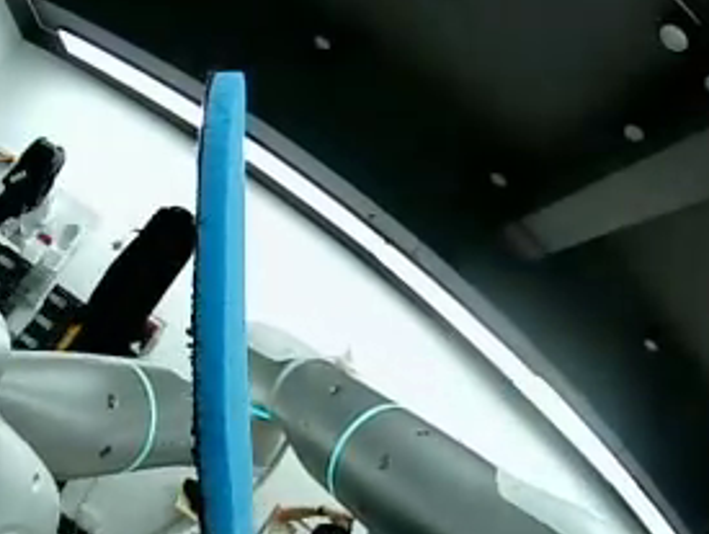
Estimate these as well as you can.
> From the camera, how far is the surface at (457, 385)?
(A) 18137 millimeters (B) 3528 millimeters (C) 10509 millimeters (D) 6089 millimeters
B
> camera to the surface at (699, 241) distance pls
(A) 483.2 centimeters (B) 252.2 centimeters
B
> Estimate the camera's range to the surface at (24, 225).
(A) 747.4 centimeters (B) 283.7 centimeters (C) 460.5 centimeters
B
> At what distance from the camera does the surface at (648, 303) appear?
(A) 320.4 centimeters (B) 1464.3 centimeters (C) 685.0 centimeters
A
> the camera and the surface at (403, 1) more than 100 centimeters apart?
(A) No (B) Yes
B
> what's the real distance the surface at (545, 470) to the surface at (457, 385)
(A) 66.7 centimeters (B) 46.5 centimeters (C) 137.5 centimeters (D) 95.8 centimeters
D
